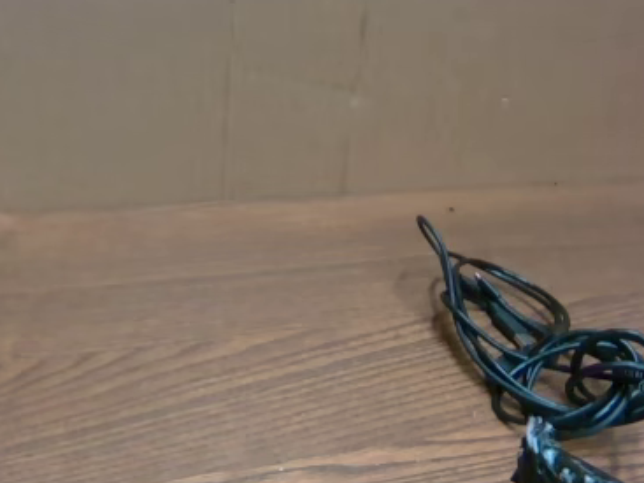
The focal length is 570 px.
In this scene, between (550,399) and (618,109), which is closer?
(550,399)

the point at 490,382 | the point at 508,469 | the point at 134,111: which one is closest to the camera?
the point at 508,469

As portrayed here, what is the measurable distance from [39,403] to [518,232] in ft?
1.66

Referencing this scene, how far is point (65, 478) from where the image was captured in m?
0.28

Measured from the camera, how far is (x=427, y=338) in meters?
0.44

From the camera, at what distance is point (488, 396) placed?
389 millimetres

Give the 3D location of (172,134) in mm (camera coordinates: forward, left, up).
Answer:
(588, 157, 112)

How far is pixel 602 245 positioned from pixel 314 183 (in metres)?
0.31

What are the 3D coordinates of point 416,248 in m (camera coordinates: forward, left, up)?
(0.579, -0.091, -0.008)

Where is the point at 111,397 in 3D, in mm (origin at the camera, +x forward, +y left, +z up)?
(338, 131, -98)

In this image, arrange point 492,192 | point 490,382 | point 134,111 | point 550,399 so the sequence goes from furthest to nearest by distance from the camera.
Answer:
point 492,192, point 134,111, point 490,382, point 550,399

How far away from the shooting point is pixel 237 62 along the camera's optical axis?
58.3 cm

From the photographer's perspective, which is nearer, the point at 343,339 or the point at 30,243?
the point at 343,339

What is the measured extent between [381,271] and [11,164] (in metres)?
0.38

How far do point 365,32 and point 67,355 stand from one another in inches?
17.60

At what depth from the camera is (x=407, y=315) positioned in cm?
46.6

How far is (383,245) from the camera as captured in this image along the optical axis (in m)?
0.58

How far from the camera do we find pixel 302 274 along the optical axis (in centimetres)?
50.6

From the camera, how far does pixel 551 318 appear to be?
48.6 centimetres

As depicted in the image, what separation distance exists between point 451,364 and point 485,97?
0.40 m

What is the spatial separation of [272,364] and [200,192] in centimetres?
29.3

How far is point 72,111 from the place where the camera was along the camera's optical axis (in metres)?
0.54

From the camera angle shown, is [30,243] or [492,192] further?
[492,192]
